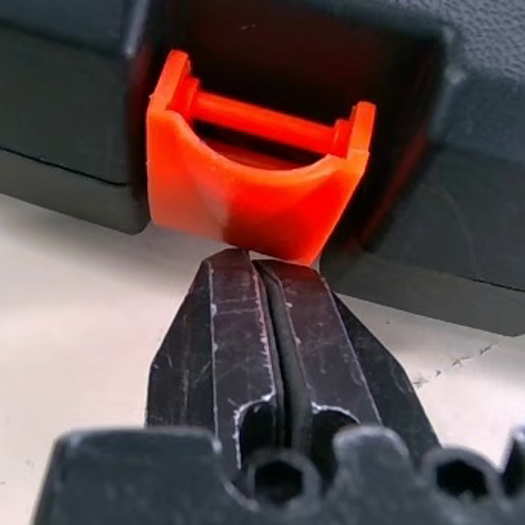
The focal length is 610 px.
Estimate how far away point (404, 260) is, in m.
0.081
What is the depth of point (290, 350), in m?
0.066
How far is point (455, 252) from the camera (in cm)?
7.7
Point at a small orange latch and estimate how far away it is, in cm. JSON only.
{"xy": [234, 192], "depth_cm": 7.3}
